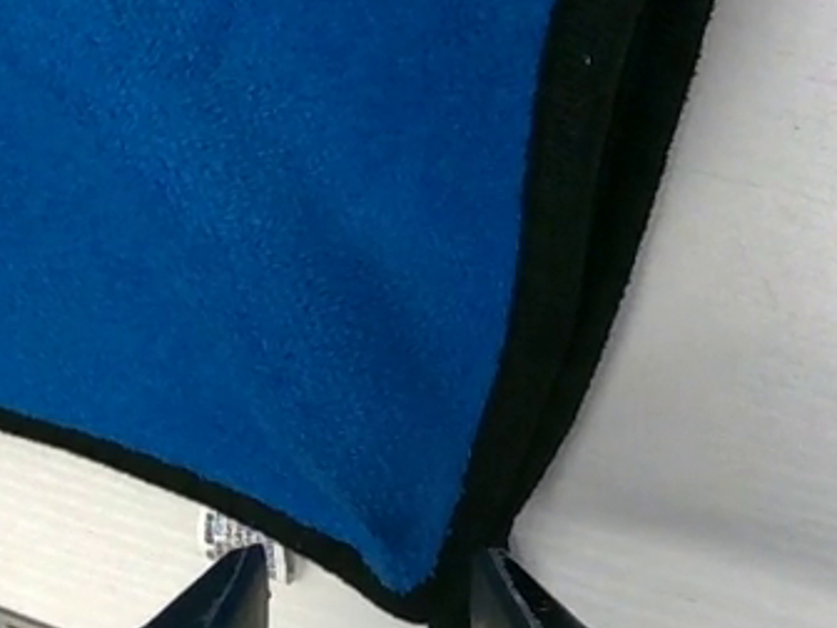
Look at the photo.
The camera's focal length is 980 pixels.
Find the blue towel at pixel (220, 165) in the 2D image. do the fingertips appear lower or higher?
lower
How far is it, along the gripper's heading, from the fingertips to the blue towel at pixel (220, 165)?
0.05 m
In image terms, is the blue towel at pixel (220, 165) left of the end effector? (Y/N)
Y
